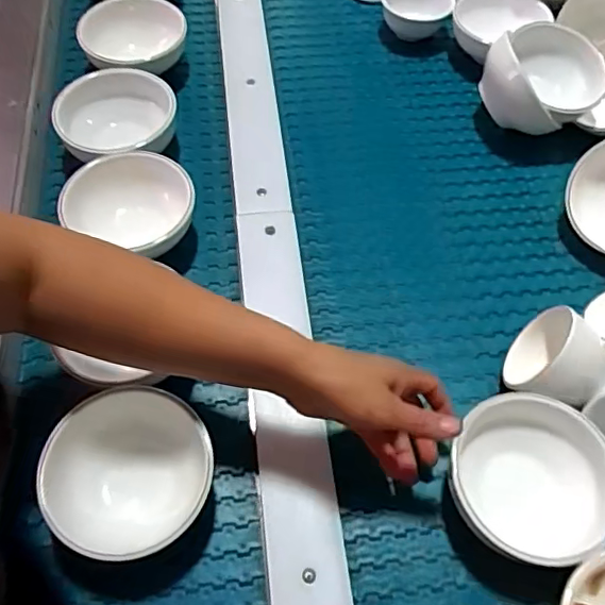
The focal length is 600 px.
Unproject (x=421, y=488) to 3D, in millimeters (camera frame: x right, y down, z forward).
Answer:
(92, 144, 466)

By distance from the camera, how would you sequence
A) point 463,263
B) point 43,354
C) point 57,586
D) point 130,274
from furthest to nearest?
point 463,263 > point 43,354 > point 57,586 > point 130,274

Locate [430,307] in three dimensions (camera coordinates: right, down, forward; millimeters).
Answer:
(116, 5, 549)

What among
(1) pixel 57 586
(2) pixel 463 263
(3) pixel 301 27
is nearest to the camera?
(1) pixel 57 586

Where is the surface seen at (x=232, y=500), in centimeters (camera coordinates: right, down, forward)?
(-5.3, 15.1, 45.8)

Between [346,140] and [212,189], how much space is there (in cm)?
16.1

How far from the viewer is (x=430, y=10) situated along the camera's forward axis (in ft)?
2.309

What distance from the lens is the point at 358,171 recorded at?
2.094ft

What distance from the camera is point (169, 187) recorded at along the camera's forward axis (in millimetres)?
564

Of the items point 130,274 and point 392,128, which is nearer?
point 130,274

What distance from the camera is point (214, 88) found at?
697mm

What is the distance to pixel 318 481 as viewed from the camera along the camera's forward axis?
46.4 centimetres

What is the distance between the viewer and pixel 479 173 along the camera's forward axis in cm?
64.0

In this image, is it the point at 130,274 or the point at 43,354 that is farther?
the point at 43,354

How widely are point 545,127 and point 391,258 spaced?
0.229 meters

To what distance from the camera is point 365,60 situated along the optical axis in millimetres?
728

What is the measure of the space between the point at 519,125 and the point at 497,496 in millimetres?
399

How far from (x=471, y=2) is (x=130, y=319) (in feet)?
1.990

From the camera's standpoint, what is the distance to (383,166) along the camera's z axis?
0.643m

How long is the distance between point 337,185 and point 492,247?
0.551 feet

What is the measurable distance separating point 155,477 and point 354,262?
26.3cm

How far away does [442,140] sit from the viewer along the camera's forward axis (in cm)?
66.4

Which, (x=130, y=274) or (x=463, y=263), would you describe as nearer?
(x=130, y=274)
